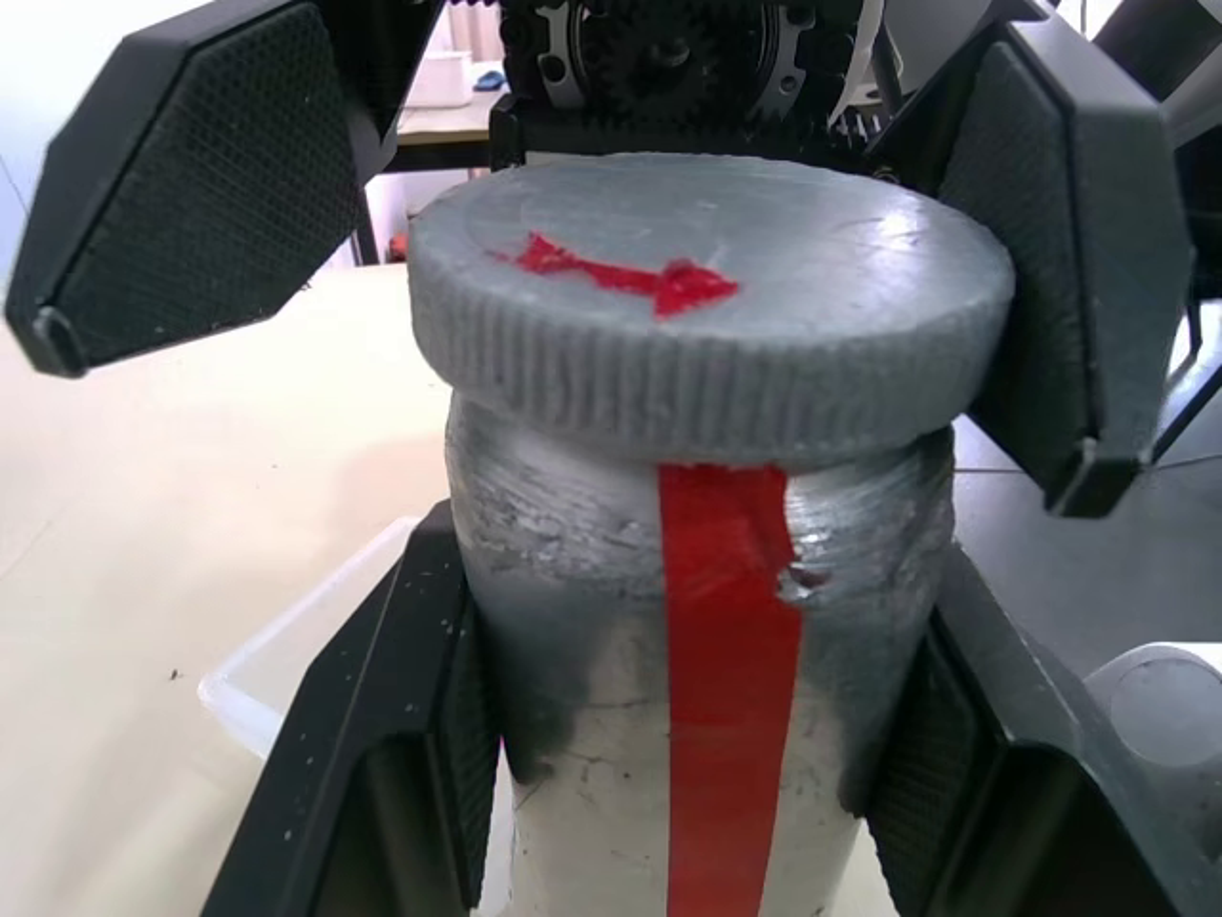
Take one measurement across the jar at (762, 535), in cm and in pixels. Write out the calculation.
Actual span ≈ 4.2 cm
Edges: (459, 535), (951, 535)
Apparent span = 951 - 459 = 492 px
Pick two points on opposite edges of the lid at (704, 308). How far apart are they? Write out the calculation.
Actual span ≈ 4.5 cm
Edges: (413, 298), (1002, 320)
Apparent span = √((1002 - 413)² + (320 - 298)²) = 589 px
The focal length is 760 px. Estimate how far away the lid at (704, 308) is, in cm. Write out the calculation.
Distance = focal length · actual span / apparent span = 760 · 4.5 / 589 = 5.8 cm
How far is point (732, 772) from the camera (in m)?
0.07
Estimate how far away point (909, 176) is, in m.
0.08
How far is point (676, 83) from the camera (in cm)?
11.8
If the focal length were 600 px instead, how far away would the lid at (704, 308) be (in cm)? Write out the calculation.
Distance = focal length · actual span / apparent span = 600 · 4.5 / 589 = 4.6 cm
